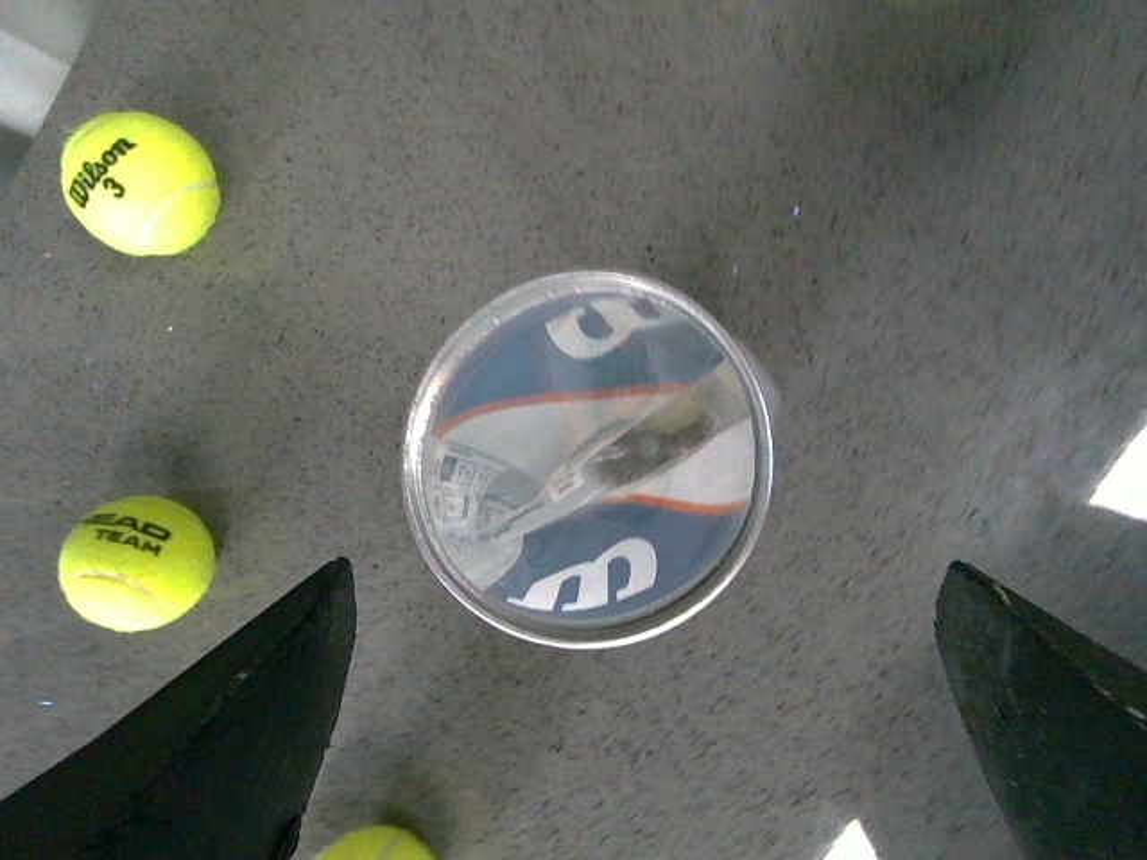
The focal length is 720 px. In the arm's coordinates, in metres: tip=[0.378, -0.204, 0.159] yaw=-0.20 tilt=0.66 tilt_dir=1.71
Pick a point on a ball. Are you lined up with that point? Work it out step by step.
Ball: pixel (137, 563)
Spot straight below the gripper: (670, 565)
Gap right in the image ≈ -0.258 m
Gap up in the image ≈ -0.018 m
Image right, in the arm's axes = (cos(yaw), sin(yaw)) = (cos(-0.20), sin(-0.20)) = (0.980, -0.199)
Image up, in the arm's axes = (-sin(yaw), cos(yaw)) = (0.199, 0.980)
Move = gap right · image right + gap up · image up = -0.258 · (0.980, -0.199) + (-0.018) · (0.199, 0.980) = (-0.256, 0.034) m
Target = tip + move = (0.378, -0.204) + (-0.256, 0.034) = (0.122, -0.170) m
Distance to move = √((-0.256)² + 0.034²) = 0.258 m
Lined up (within 0.02 m)? 0.258 ≥ 0.02, so no
